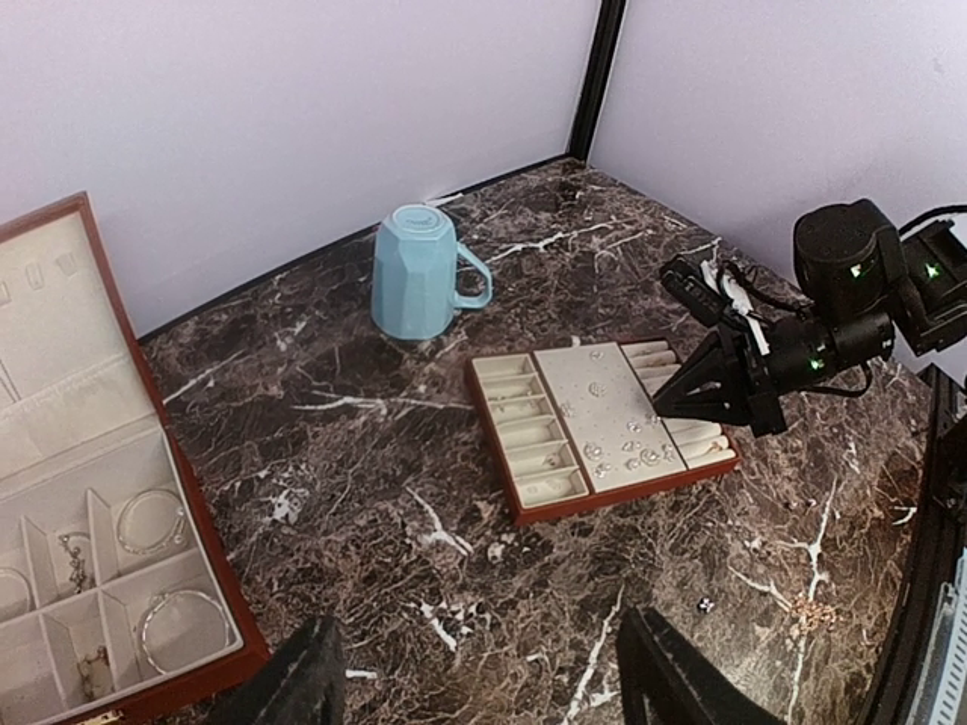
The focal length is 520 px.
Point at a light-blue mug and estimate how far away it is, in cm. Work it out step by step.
Position in the image: (417, 298)
Edges: (371, 310), (460, 242)
Span in pixels = √((460 − 371)² + (310 − 242)²) = 112 px
Physical span ≈ 10.7 cm
Distance = focal length × physical span ÷ span in pixels = 520 × 10.7 ÷ 112 = 49.7 cm
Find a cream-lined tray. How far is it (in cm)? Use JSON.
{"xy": [579, 437], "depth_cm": 40.8}
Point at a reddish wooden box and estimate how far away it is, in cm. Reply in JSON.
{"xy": [88, 444], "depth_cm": 30.1}
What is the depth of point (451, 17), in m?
0.522
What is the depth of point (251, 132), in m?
0.438
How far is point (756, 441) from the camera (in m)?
0.454
